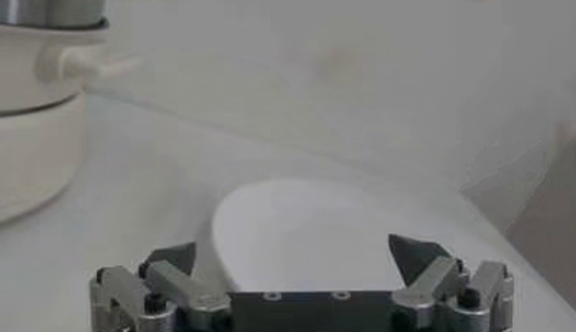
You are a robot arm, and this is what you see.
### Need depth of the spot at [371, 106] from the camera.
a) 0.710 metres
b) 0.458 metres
a

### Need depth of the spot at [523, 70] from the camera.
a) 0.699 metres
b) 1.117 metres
a

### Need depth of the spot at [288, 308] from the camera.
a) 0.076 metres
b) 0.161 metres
b

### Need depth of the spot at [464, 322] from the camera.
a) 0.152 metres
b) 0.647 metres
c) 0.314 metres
a

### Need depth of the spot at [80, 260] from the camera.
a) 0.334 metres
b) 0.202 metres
a

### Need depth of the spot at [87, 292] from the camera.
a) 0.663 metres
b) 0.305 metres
b

